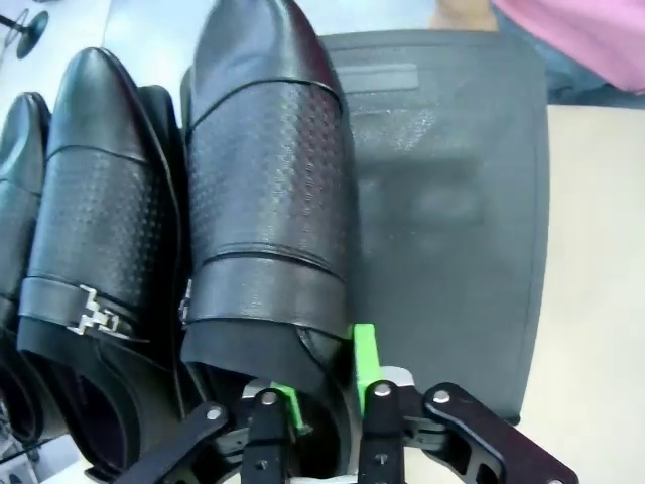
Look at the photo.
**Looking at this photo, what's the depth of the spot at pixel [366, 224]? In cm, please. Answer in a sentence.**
The spot at pixel [366, 224] has a depth from the camera of 19.8 cm.

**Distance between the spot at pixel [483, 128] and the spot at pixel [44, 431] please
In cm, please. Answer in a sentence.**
The segment joining the spot at pixel [483, 128] and the spot at pixel [44, 431] has a length of 34.4 cm.

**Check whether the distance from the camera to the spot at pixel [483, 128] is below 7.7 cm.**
No.

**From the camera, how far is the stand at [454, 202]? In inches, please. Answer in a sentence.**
The depth of the stand at [454, 202] is 7.4 in.

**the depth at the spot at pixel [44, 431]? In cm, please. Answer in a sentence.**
From the viewpoint of this photo, the spot at pixel [44, 431] is 18.3 cm away.

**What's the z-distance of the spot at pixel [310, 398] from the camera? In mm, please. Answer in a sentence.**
The depth of the spot at pixel [310, 398] is 108 mm.

